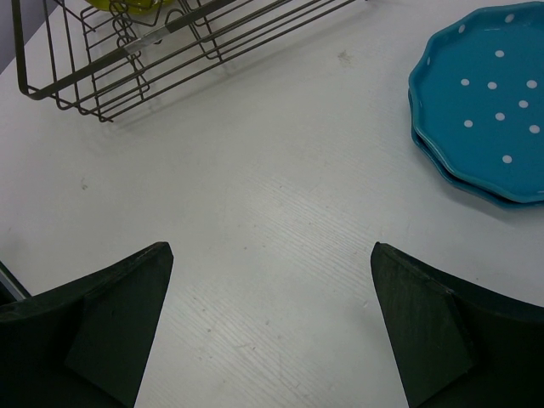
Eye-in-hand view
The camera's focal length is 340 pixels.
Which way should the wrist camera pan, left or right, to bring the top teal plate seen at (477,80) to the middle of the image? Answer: right
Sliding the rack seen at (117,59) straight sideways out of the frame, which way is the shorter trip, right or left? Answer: left
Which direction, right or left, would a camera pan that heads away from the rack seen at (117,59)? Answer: right
